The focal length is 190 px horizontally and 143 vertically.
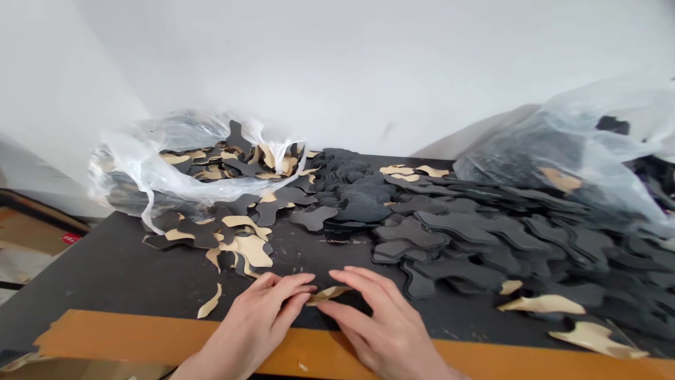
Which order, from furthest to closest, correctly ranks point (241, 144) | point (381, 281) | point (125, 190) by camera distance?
point (241, 144) > point (125, 190) > point (381, 281)

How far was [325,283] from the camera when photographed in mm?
260

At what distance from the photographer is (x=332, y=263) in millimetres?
292

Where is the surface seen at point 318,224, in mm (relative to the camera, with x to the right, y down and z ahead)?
(-35, 80, 330)

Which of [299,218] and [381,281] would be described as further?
[299,218]

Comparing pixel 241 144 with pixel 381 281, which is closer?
pixel 381 281

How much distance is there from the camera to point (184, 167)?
277 mm

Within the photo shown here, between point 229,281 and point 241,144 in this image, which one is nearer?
point 229,281

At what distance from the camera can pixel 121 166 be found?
216 millimetres

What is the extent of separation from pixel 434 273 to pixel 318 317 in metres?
0.18

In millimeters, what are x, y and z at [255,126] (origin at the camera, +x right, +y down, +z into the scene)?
(-172, -174, 391)

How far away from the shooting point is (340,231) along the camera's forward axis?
1.136 feet

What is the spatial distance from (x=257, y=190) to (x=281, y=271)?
21.1 centimetres

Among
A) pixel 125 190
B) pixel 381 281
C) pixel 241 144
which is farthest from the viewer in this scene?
pixel 241 144

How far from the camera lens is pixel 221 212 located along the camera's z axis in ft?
0.98

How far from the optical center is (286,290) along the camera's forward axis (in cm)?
19.1

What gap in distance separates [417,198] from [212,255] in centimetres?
38.3

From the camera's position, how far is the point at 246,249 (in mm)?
260

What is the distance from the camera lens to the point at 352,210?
13.93 inches

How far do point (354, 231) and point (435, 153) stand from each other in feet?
1.51

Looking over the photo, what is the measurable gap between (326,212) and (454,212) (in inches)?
7.88

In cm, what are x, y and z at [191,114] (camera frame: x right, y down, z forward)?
(-29.6, -20.6, 36.1)

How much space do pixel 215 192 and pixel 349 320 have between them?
0.29m
